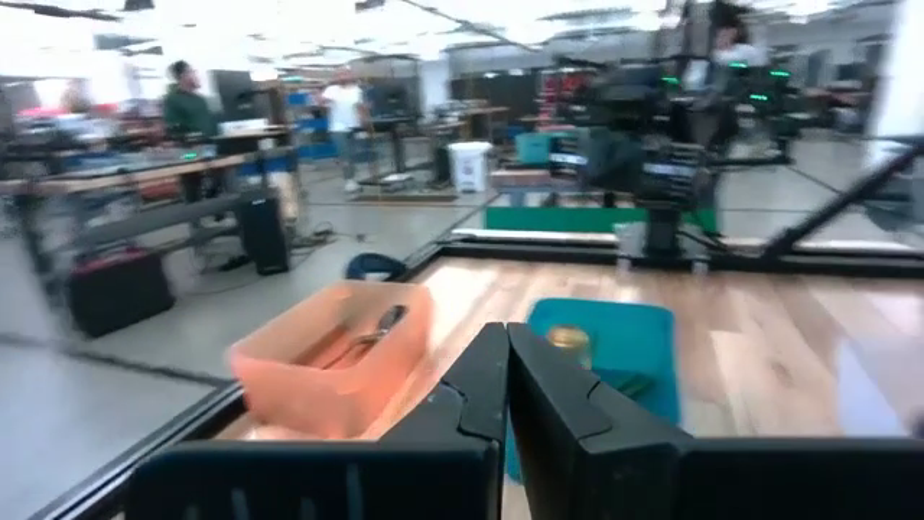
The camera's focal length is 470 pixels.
Query: How wide is the orange bin at pixel (322,382), so I know how far to open the claw (cm)? Tell me briefly.
Result: My estimate is 19.9 cm.
Query: Find the distance between the teal bin at pixel (630,327) and the camera. (in cm) Tell me briefly.
Result: Depth: 44.2 cm.
